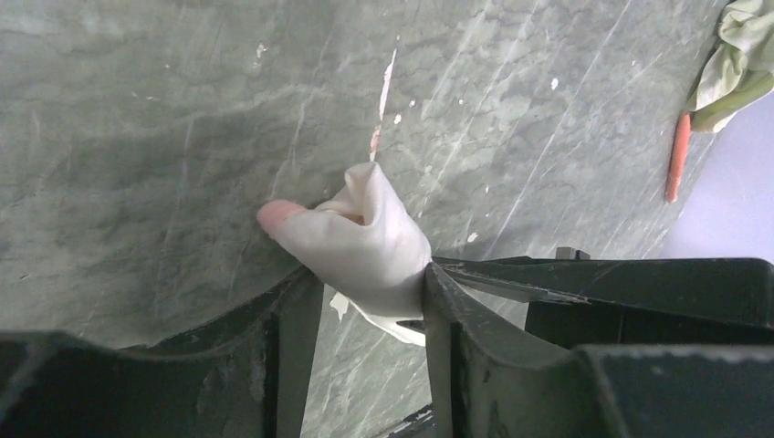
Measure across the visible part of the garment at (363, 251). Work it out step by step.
Physical size ≈ 3.7 cm
Endpoints: (333, 287), (403, 206)
Size in the image = sqrt((403 - 333)^2 + (287 - 206)^2) = 107 px
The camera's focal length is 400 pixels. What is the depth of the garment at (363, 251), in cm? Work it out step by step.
Distance from the camera = focal length * physical size / size in the image = 400 * 3.7 / 107 = 13.8 cm
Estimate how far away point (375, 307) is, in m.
0.143
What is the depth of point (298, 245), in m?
0.125
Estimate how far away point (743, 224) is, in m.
0.556
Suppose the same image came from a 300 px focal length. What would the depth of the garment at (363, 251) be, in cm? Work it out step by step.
Distance from the camera = focal length * physical size / size in the image = 300 * 3.7 / 107 = 10.4 cm
